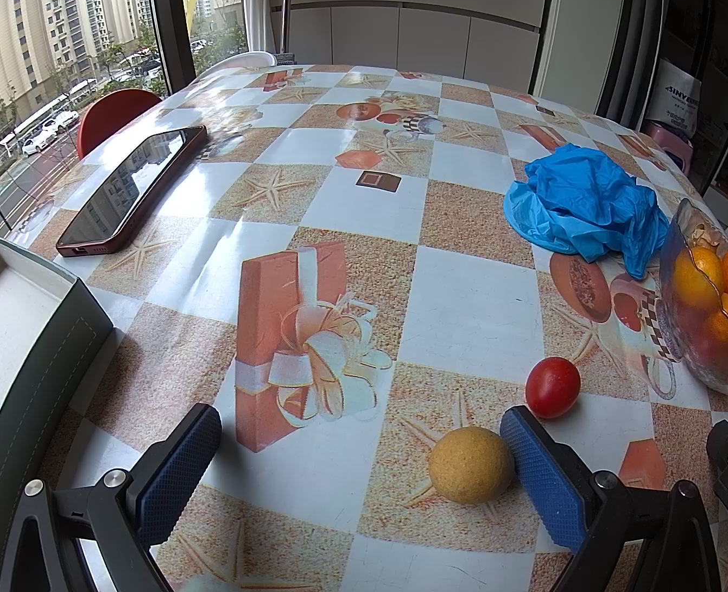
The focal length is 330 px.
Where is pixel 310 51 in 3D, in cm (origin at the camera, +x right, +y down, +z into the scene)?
(-23.1, -108.4, 117.7)

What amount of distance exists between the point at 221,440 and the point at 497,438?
95 mm

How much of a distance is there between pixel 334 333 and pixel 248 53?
49.24 inches

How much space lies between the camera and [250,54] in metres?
0.92

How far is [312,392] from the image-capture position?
0.389 ft

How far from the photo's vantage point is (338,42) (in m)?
1.15

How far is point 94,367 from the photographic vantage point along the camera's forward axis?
0.392ft

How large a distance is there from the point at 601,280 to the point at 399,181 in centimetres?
13.9

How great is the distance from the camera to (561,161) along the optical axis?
0.606 ft

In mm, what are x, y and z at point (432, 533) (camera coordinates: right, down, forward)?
(23, 77, 87)

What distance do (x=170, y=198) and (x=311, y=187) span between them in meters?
0.10

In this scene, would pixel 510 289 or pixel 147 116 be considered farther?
pixel 147 116

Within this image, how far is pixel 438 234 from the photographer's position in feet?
0.57

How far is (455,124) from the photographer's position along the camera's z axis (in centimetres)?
27.5

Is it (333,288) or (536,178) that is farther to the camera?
(536,178)

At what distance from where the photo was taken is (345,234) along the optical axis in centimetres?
17.2

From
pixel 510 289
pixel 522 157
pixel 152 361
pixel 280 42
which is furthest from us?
pixel 280 42

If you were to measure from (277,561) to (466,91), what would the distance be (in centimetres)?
46.5

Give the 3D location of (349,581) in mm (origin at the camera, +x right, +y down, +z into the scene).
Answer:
(-4, 90, 77)

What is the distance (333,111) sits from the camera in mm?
287

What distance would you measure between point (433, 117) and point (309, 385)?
277mm

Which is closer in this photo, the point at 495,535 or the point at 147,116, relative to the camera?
the point at 495,535

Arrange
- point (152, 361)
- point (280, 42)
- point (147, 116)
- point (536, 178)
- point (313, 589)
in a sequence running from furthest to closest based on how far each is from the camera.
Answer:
point (280, 42) → point (147, 116) → point (536, 178) → point (152, 361) → point (313, 589)
